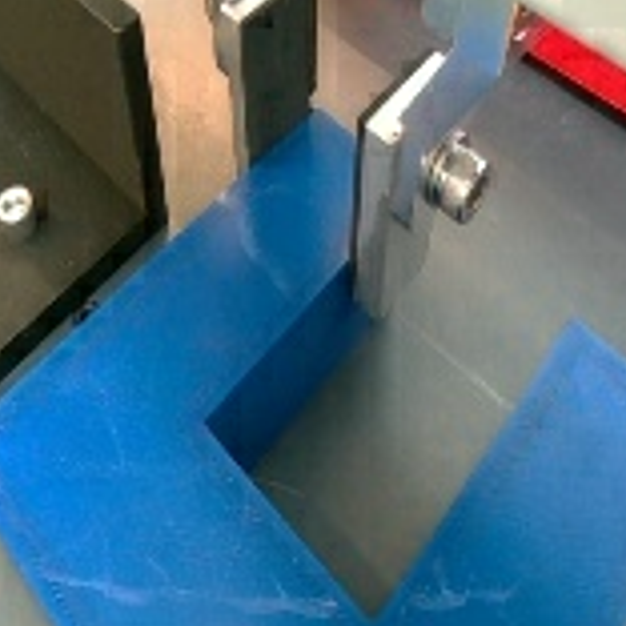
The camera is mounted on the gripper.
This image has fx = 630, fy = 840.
How far back from the lens is point <62, 246>, in cm? -> About 16.2 cm.
How far away from the viewer does point <539, 254> sit, in cm? -> About 17.7 cm.
how far between point <359, 218> and point <250, 571>
Give it in cm. -> About 5.5 cm.
Looking at this photo, what's the depth of point <234, 174>, in cm? -> About 18.6 cm.
distance from camera to point <250, 571>, in cm? -> About 10.4 cm.
What's the camera's distance to point <359, 218>, in cm? -> About 12.5 cm.
